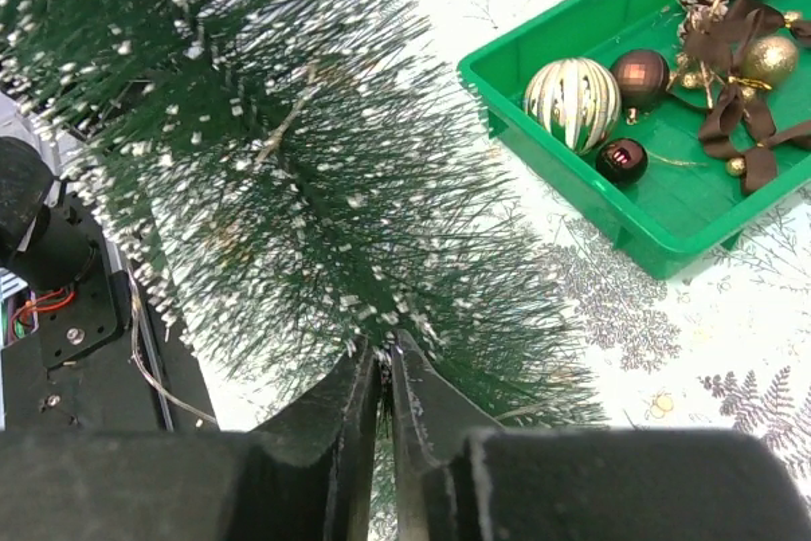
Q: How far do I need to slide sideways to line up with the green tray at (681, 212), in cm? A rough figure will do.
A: My estimate is 22 centimeters right.
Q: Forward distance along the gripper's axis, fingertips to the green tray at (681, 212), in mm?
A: 204 millimeters forward.
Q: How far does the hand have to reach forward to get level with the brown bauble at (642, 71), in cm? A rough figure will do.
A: 31 centimeters.
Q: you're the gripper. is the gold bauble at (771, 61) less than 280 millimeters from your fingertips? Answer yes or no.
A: no
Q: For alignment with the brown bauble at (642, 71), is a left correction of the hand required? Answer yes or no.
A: no
